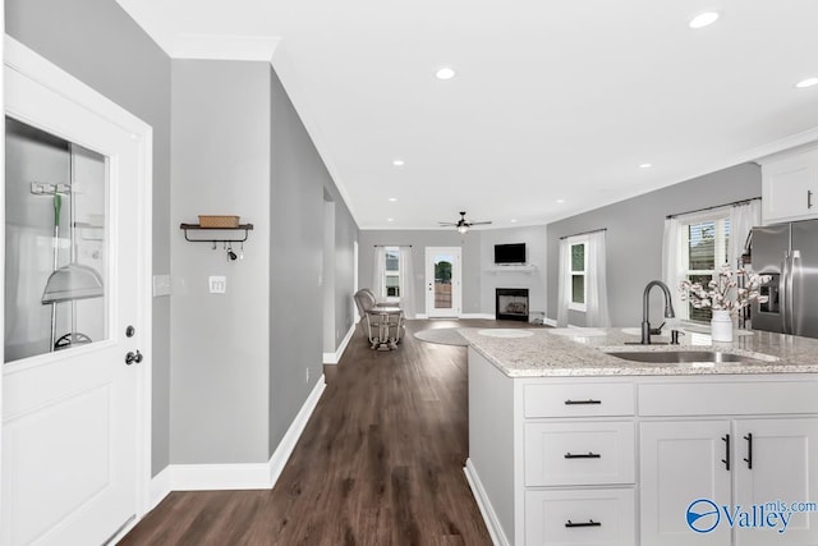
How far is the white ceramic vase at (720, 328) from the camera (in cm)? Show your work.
Opposite edges: (722, 309), (722, 342)
Physical span ≈ 19.0 cm
Span in the image = 342 - 309 = 33 px
Focal length ≈ 360 px
Depth = focal length · physical span / span in the image = 360 · 19.0 / 33 = 207.3 cm
